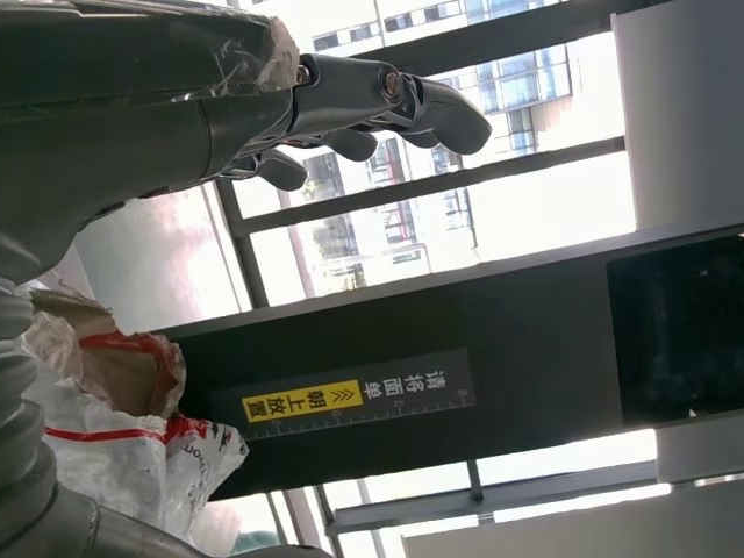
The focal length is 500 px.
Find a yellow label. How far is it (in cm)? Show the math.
Pixel: (333, 395)
Edge pixels: (246, 411), (359, 392)
Size in the image = √((359 - 246)² + (411 - 392)²) = 115 px
Physical size ≈ 8.0 cm
Distance = focal length × physical size / size in the image = 500 × 8.0 / 115 = 34.8 cm
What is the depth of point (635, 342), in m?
0.305
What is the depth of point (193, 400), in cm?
34.5
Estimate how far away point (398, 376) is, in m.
0.325
